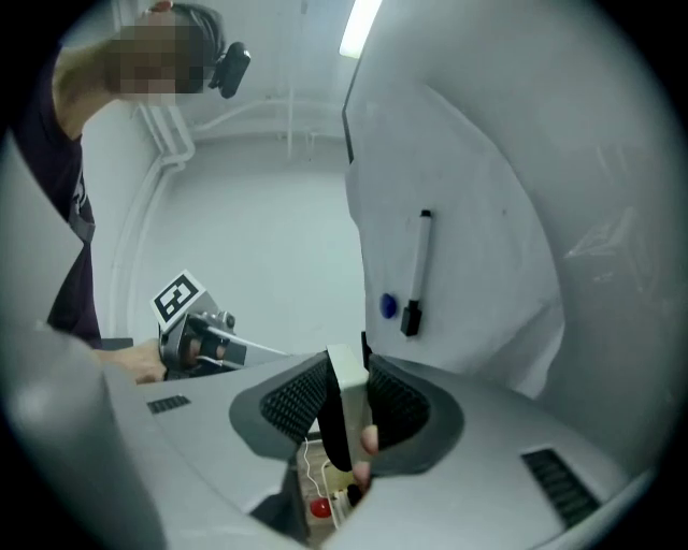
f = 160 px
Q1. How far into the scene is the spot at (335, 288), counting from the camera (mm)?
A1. 1548

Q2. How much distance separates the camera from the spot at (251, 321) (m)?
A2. 1.288

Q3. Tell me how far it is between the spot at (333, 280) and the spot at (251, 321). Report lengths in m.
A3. 0.845

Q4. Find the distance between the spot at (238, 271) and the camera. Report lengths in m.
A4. 1.347

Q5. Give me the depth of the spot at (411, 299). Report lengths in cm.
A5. 13.4

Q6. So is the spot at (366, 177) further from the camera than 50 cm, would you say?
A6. no

